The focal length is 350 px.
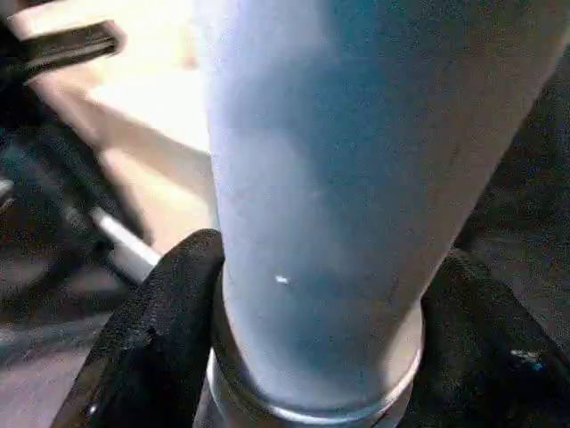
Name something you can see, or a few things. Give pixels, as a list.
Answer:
- tube (330, 178)

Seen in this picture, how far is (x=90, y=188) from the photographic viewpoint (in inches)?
8.11
